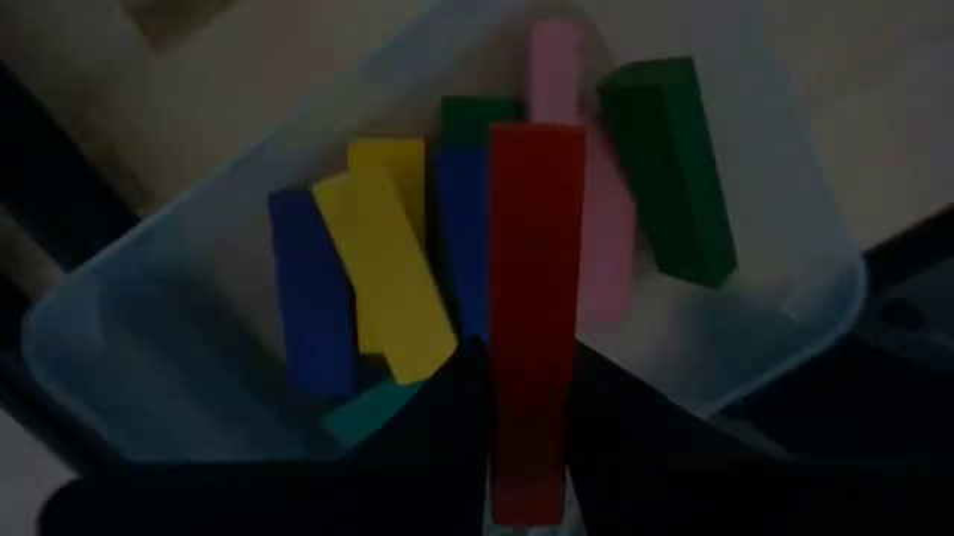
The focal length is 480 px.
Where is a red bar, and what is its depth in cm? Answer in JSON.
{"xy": [538, 151], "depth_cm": 7.1}
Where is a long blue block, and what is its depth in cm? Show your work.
Location: (316, 297)
Edges: (303, 189), (327, 396)
Apparent size = √((327 − 303)² + (396 − 189)²) = 208 px
Actual size ≈ 7.2 cm
Depth = focal length × actual size ÷ apparent size = 480 × 7.2 ÷ 208 = 16.6 cm
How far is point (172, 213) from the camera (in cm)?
16.6
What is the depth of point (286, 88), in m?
0.165
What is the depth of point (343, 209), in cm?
14.6
